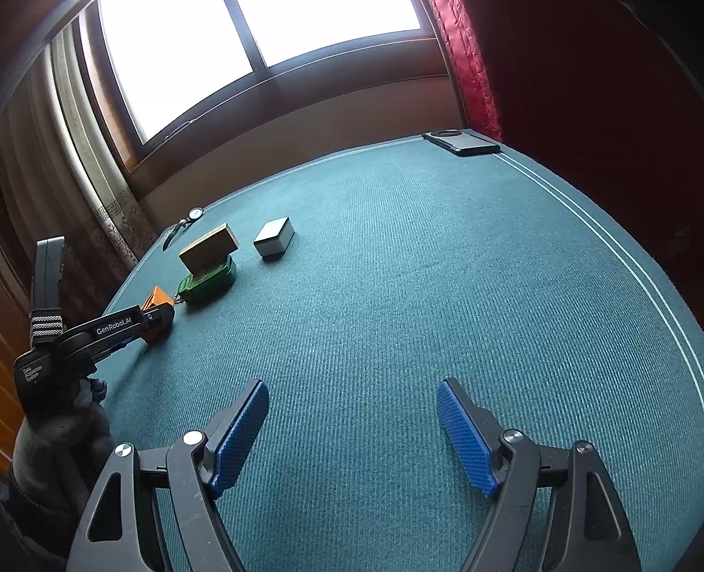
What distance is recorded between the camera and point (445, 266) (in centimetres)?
18.0

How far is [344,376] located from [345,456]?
0.145ft

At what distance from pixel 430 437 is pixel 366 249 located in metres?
0.155

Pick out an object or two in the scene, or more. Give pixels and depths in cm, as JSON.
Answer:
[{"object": "dark phone", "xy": [462, 142], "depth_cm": 34.6}, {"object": "wedge", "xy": [156, 302], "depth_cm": 22.1}]

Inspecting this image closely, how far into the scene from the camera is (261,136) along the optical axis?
585 mm

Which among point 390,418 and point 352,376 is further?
point 352,376

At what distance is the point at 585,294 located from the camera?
12.8cm

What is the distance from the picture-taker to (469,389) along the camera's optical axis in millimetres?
119

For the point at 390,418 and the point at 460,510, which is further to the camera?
the point at 390,418

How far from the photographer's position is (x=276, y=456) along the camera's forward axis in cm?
12.2

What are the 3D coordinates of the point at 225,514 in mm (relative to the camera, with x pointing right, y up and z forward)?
(-69, -110, 101)

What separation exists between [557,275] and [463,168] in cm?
21.4

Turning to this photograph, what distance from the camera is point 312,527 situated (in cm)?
9.2

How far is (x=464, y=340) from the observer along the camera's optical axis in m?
0.138

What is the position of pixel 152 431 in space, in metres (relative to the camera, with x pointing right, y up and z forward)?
(-0.156, -0.095, 0.149)

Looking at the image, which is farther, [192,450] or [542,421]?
[542,421]

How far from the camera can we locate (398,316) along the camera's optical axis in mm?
162

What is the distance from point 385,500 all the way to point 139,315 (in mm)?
228
